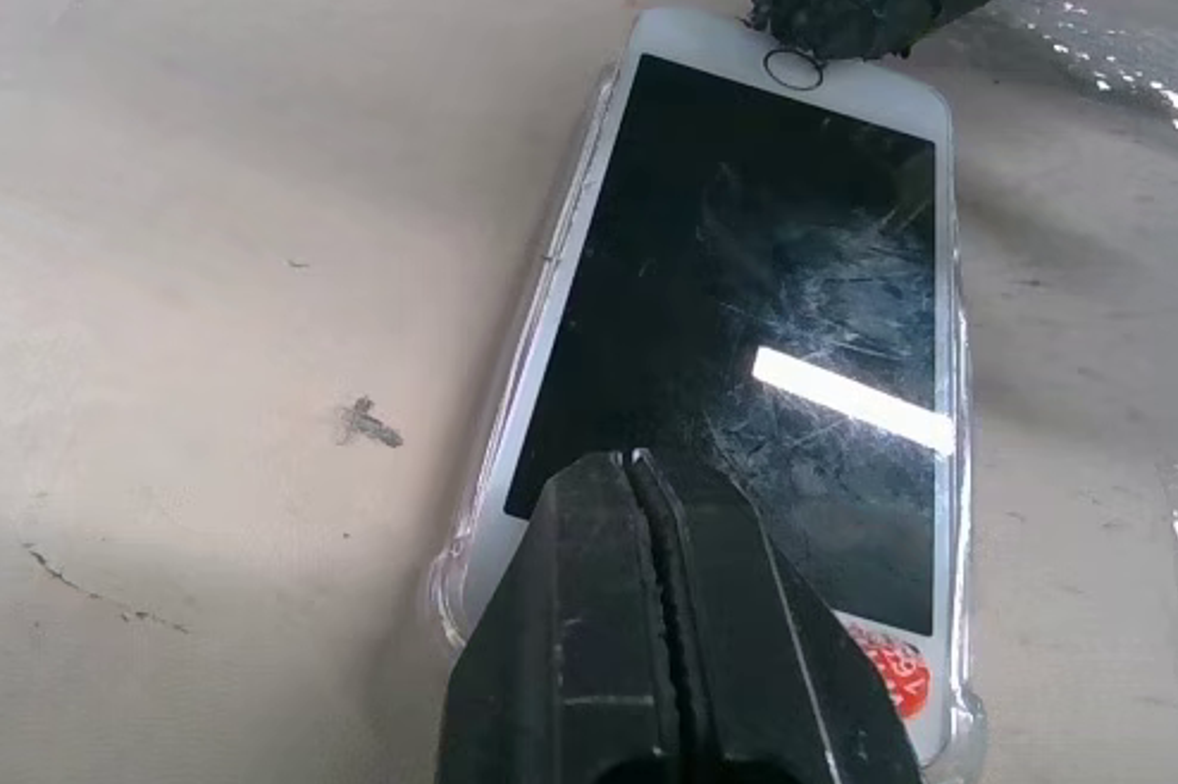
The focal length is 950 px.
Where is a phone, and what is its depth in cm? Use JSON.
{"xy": [747, 306], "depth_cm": 12.6}
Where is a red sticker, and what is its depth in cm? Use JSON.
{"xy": [902, 663], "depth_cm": 10.3}
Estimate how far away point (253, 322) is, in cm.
11.5
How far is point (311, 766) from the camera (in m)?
0.089
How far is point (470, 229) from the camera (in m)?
0.129
